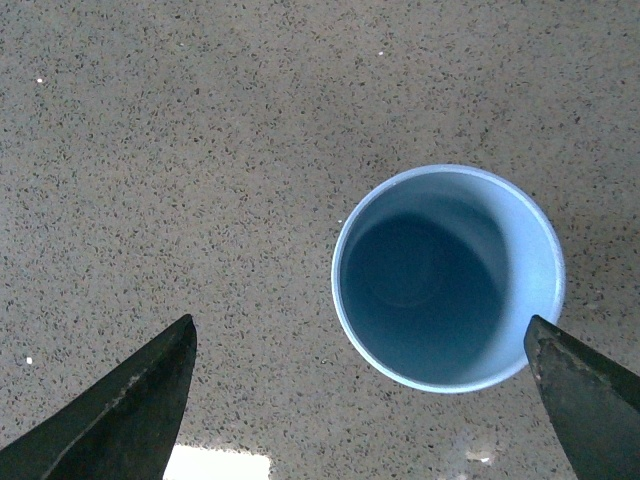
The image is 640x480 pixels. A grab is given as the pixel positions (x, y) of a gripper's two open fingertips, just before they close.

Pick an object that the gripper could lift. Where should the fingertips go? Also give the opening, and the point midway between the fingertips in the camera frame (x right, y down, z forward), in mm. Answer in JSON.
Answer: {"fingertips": [[384, 174], [414, 392]], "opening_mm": 89, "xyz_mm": [32, 14, 163]}

